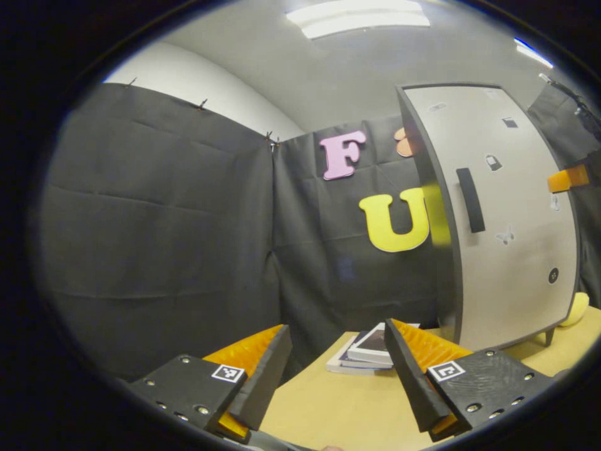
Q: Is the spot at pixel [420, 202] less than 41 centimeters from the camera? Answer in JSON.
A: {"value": false}
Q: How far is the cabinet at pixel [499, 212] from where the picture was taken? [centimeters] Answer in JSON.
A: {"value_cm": 26}
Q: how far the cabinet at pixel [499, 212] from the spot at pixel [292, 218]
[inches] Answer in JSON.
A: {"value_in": 38}
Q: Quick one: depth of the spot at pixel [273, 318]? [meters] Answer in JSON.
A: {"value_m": 0.95}
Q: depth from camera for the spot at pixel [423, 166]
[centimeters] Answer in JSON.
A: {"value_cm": 48}
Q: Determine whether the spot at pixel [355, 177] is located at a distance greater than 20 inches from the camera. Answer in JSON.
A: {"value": true}
